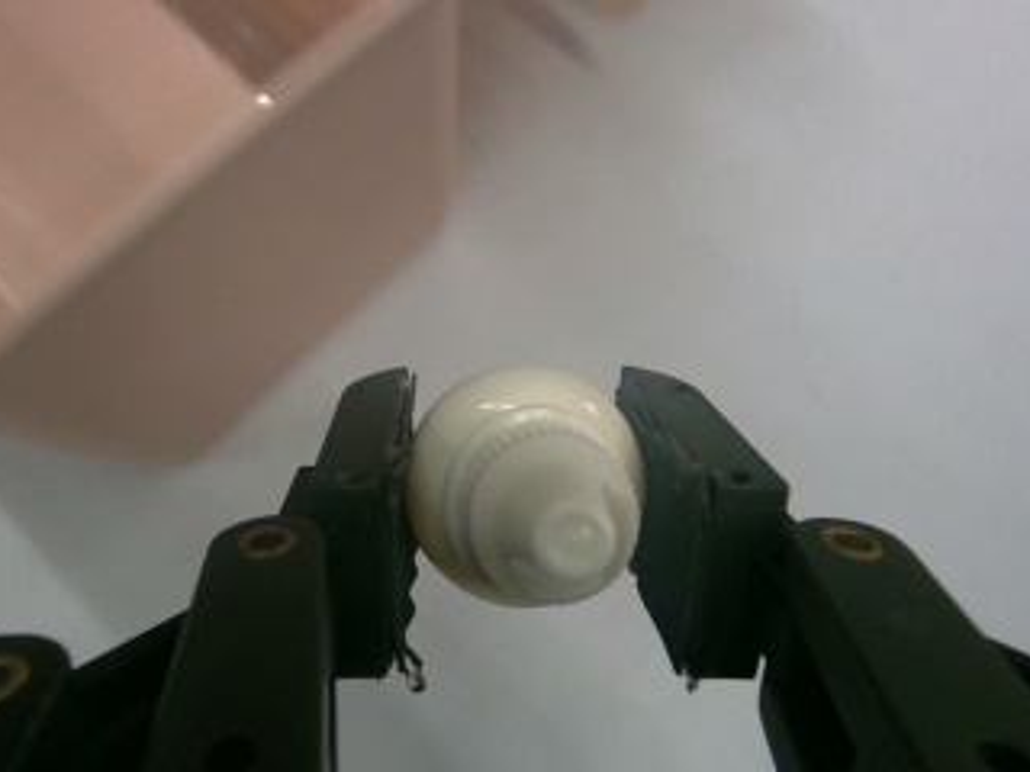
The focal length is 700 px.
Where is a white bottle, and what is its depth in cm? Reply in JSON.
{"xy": [526, 490], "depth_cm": 7.8}
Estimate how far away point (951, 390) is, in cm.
24.1
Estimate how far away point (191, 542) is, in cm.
23.3
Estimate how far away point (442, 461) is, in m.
0.085
